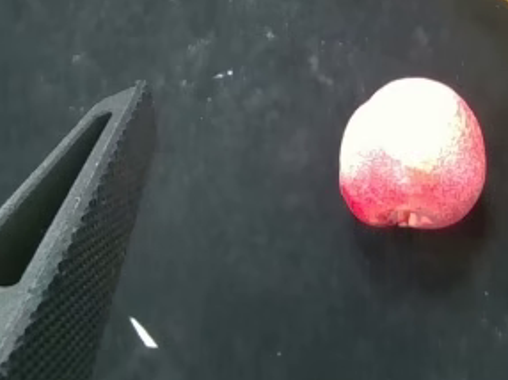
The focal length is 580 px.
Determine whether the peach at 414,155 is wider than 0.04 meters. Yes.
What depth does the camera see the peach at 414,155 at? 0.245 meters.
